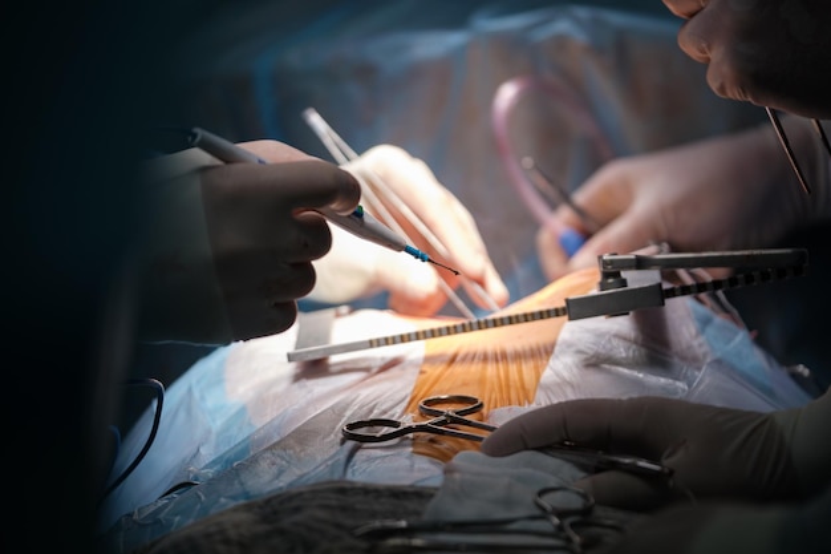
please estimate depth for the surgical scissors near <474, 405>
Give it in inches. 24
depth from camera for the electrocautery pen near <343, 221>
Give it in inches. 23
